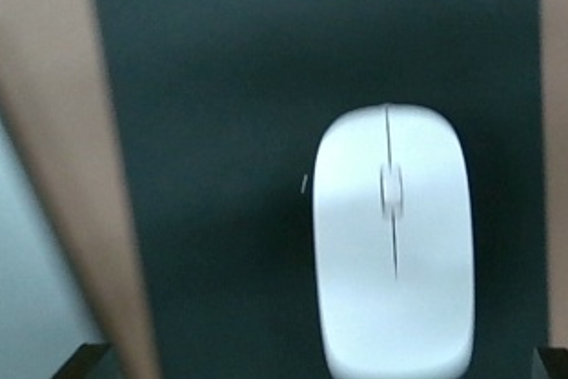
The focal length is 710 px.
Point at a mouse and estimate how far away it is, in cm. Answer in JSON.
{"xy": [392, 197], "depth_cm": 25.8}
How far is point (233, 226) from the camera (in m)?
0.274
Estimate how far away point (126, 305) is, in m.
0.280
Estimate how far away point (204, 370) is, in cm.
28.7
